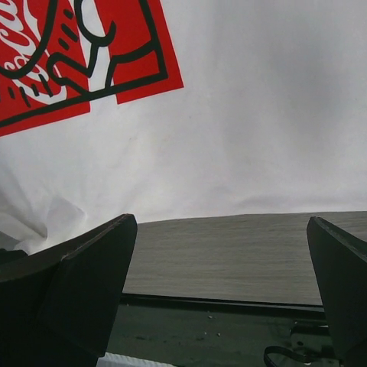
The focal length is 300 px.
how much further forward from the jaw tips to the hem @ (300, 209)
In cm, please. 5.9cm
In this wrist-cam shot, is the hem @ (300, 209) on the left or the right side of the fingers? right
